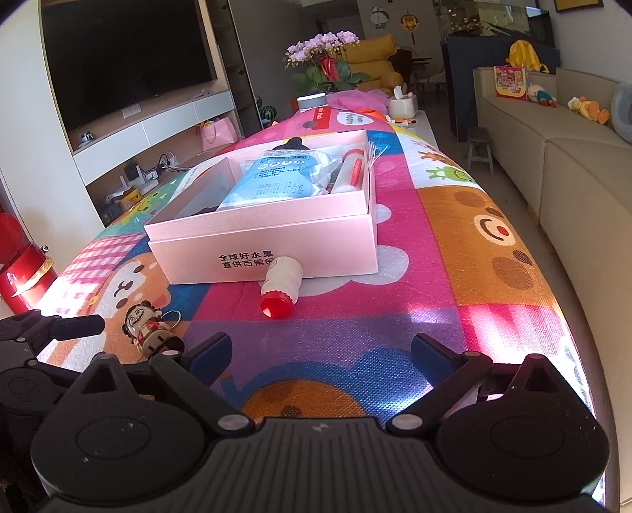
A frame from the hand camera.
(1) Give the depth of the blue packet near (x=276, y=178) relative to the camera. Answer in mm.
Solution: Estimated at 223 millimetres.
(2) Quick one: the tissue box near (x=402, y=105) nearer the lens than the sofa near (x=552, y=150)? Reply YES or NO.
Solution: NO.
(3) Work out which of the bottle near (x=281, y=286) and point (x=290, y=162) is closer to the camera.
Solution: The nearer one is the bottle near (x=281, y=286).
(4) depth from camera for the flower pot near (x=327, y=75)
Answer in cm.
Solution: It's roughly 123.8 centimetres from the lens.
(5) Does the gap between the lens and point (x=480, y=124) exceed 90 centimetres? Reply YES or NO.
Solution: YES.
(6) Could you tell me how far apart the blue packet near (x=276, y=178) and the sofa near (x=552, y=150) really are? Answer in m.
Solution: 1.049 metres
